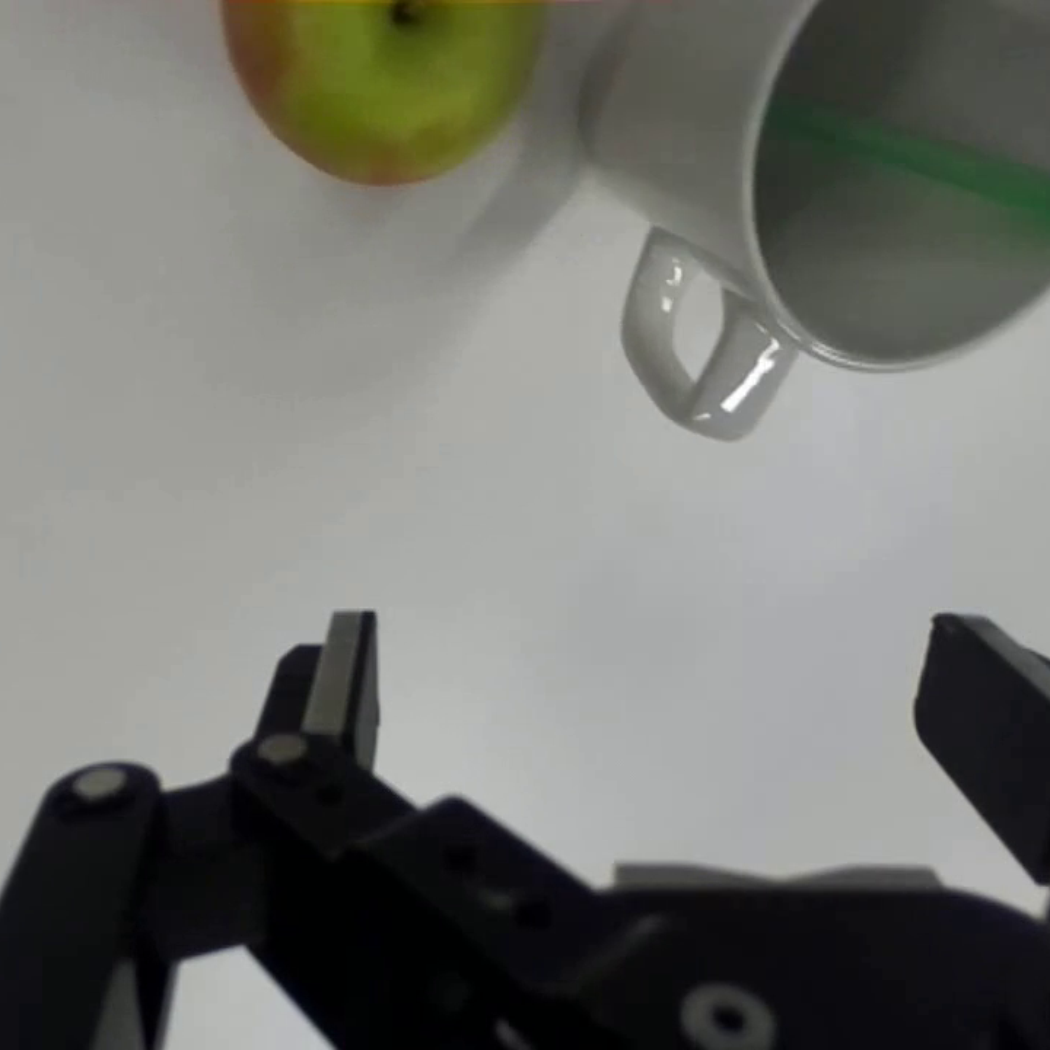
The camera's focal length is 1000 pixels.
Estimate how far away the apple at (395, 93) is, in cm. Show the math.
Actual span ~ 5.7 cm
Opposite edges: (245, 93), (522, 93)
Apparent span = 522 - 245 = 277 px
Distance from the camera = focal length * actual span / apparent span = 1000 * 5.7 / 277 = 20.6 cm
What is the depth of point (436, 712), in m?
0.35
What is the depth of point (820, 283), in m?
0.23
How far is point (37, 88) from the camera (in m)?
0.23
